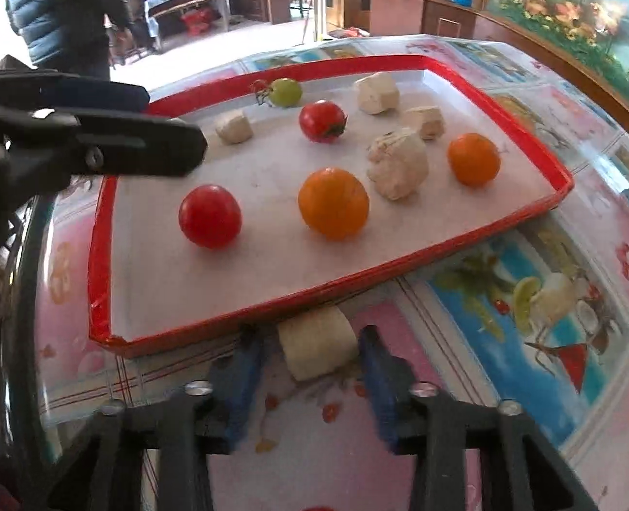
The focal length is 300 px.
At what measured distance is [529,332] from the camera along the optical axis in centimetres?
12.2

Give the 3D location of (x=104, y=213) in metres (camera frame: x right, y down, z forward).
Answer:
(-0.119, -0.024, 0.138)

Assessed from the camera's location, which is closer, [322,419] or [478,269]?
[322,419]

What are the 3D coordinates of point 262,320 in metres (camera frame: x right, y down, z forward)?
(-0.021, 0.026, 0.117)

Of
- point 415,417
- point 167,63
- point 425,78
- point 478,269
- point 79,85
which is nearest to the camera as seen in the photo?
point 415,417

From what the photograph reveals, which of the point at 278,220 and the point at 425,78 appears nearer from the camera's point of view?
the point at 278,220

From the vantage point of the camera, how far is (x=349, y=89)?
23.8cm

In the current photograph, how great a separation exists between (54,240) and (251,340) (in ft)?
0.60

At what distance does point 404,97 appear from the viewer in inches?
9.18

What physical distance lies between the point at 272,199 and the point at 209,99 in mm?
126

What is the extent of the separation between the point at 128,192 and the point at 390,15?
61.99 inches

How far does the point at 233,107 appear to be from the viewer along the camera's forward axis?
0.23 m

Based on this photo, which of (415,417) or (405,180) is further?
(405,180)

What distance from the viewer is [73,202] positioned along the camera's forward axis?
178mm

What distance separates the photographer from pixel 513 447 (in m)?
0.05

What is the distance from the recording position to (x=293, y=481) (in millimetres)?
94

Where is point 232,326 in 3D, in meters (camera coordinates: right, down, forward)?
(-0.032, 0.028, 0.113)

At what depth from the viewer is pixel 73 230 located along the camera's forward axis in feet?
0.53

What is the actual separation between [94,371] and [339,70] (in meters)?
0.29

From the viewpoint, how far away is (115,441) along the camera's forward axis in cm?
5.0

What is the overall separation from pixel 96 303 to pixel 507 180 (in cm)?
25.6

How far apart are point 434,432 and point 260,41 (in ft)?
10.31

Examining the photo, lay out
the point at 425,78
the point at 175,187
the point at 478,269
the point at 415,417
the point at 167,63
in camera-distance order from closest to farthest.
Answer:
1. the point at 415,417
2. the point at 478,269
3. the point at 175,187
4. the point at 425,78
5. the point at 167,63
